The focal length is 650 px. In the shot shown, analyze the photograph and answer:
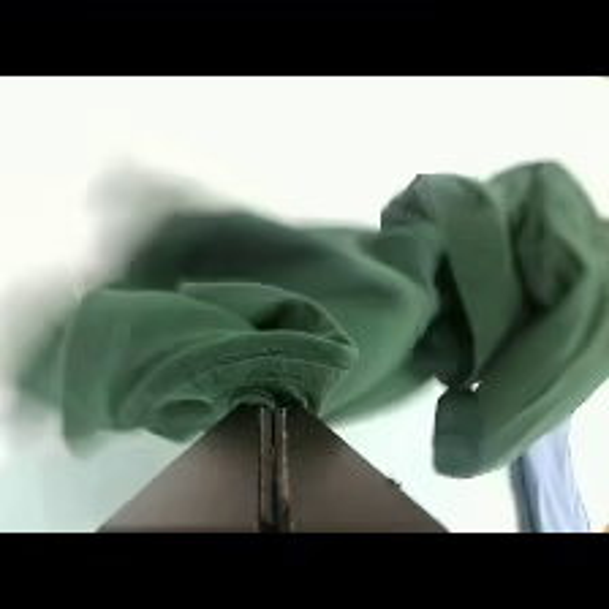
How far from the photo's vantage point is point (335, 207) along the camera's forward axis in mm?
682

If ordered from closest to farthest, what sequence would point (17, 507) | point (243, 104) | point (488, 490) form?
1. point (17, 507)
2. point (243, 104)
3. point (488, 490)

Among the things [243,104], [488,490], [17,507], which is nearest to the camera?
[17,507]

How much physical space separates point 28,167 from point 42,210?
0.099 ft

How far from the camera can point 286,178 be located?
0.63m

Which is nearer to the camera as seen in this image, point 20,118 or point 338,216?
point 20,118

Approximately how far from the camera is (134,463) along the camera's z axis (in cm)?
46.8

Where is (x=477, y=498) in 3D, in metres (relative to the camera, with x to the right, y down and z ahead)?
(0.236, 0.225, 0.795)

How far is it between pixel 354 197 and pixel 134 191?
0.923 feet

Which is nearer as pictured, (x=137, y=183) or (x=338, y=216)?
(x=137, y=183)

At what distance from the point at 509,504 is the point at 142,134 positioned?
653 millimetres

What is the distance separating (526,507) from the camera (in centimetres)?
87.3

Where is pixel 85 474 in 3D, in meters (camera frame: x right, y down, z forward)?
(-0.133, 0.108, 0.440)

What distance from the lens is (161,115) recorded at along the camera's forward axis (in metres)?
0.53

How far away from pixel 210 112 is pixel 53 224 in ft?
0.61

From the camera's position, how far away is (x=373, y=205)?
0.73 meters

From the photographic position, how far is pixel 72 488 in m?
0.43

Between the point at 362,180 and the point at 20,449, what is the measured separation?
1.518 feet

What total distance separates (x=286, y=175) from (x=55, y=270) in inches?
10.36

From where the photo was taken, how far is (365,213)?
71.9 cm

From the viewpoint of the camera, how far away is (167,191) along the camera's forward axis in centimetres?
52.7

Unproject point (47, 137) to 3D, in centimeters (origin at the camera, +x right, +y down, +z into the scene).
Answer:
(-16.4, -12.3, 45.4)
